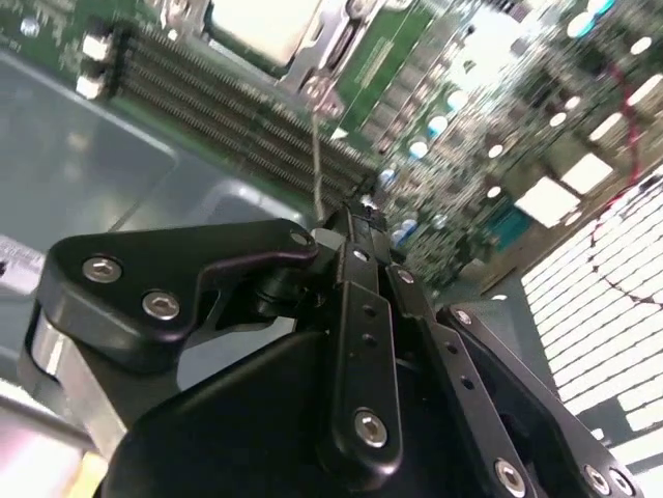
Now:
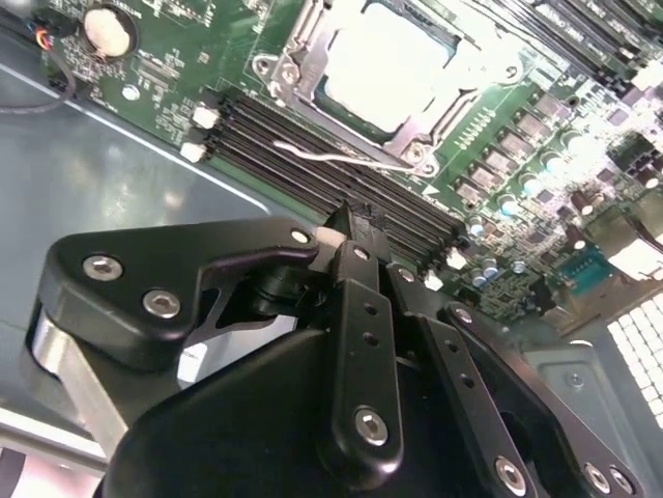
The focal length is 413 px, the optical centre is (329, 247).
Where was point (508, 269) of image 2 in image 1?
[430, 224]
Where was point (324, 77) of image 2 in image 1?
[210, 5]
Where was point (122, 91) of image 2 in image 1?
[21, 26]
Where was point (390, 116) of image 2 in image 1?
[280, 47]
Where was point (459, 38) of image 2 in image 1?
out of view
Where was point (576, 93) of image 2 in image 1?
[472, 20]
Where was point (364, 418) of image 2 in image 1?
on the gripper
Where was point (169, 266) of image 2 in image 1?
on the gripper
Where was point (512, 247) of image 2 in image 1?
[430, 199]
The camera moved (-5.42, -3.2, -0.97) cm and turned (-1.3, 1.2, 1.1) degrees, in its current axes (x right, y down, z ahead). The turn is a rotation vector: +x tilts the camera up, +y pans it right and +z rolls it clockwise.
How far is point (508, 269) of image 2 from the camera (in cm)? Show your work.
Match in image 1: (430, 224)
Lens distortion: small
With the camera's turn undone = (430, 224) rotated by (1.3, -1.2, -1.1) degrees = (420, 213)
Parallax in x = 420 - 508 = -88 px
Pixels from centre = 420 - 329 = 91 px
Depth = (focal length · move right - pixels from centre · move ahead) / parallax = (413 · (-5.42) - 91 · (-0.97)) / (-88) = (-2238.46 - (-88.27)) / (-88) = -2150.19 / (-88) = 24.4 cm
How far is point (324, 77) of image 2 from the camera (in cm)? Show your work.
Match in image 1: (210, 5)
Lens distortion: small
With the camera's turn undone = (210, 5) rotated by (1.3, -1.2, -1.1) degrees = (194, -7)
Parallax in x = 194 - 324 = -130 px
Pixels from centre = 194 - 329 = -135 px
Depth = (focal length · move right - pixels from centre · move ahead) / parallax = (413 · (-5.42) - (-135) · (-0.97)) / (-130) = (-2238.46 - 130.95) / (-130) = -2369.41 / (-130) = 18.2 cm
